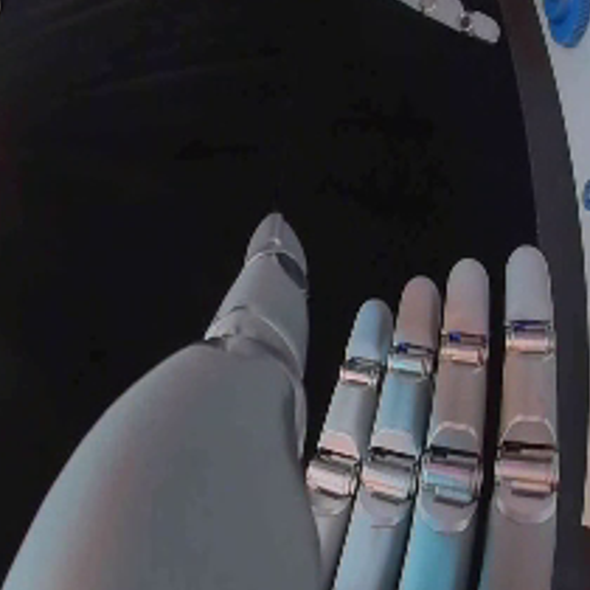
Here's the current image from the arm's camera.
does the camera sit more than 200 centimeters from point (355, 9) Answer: no
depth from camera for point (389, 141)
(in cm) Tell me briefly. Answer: It's 71.5 centimeters away.
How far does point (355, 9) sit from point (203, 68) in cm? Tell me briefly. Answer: ~35.1 centimeters
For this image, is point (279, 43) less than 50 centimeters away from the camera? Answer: no
